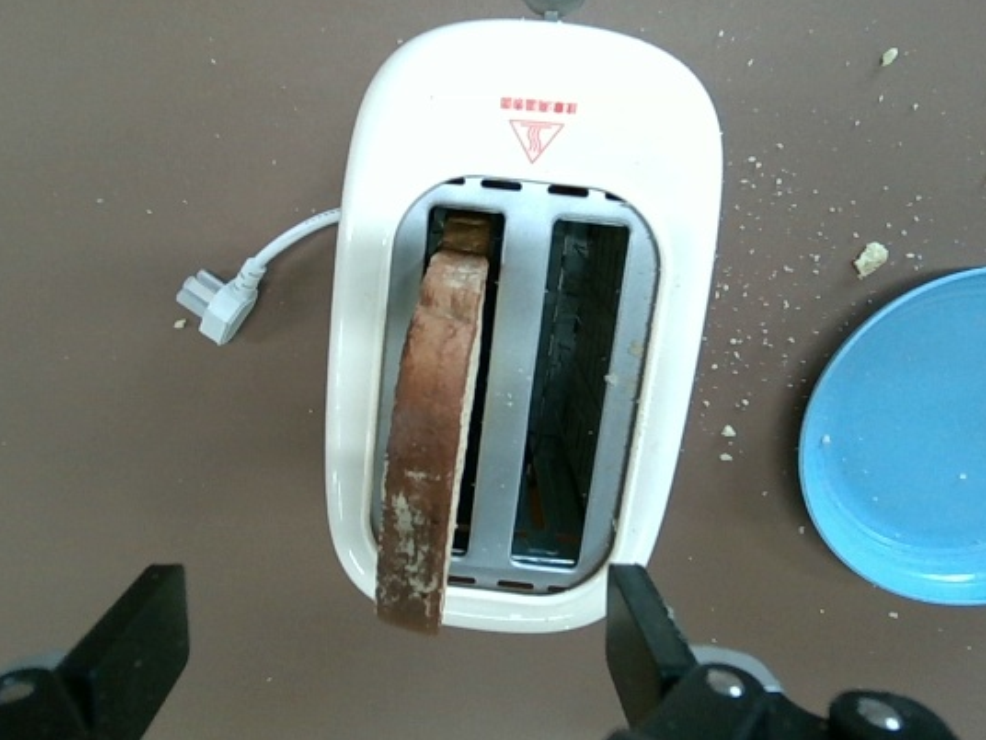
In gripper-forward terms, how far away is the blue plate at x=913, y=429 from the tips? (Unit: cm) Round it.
Around 24cm forward.

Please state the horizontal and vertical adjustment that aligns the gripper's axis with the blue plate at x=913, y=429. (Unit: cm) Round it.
Move the gripper 28cm right and 3cm down.

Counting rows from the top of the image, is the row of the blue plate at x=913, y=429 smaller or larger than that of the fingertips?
The row number is smaller for the blue plate at x=913, y=429.

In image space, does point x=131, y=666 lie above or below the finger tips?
Point x=131, y=666 appears below the finger tips in the shot.

